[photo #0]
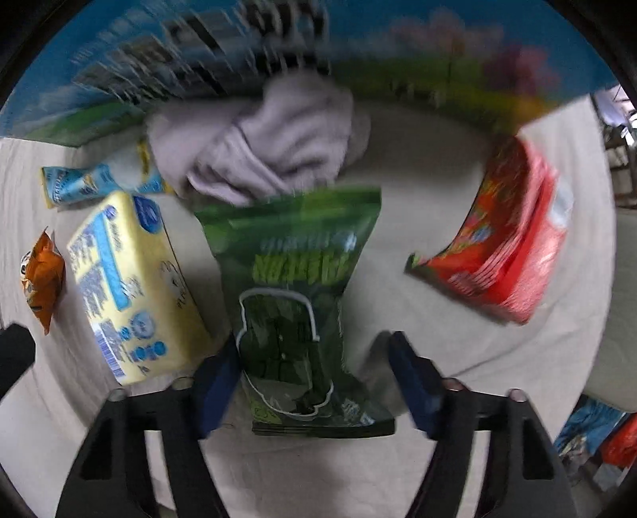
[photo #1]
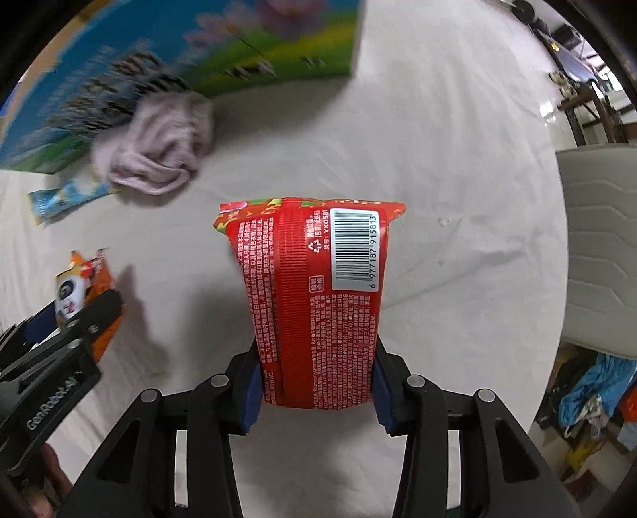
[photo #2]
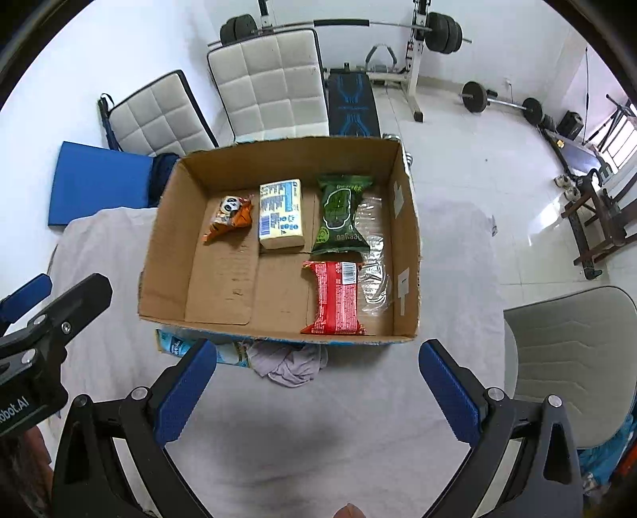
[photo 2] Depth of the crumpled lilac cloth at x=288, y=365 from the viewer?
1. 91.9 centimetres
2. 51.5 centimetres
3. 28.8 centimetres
3

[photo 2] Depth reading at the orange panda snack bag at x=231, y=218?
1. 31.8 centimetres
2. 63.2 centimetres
1

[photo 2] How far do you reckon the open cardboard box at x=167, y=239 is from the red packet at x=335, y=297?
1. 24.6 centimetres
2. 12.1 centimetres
1

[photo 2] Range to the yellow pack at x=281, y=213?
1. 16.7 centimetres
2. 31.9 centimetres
2

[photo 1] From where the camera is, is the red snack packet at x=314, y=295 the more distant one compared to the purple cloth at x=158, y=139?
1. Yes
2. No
2

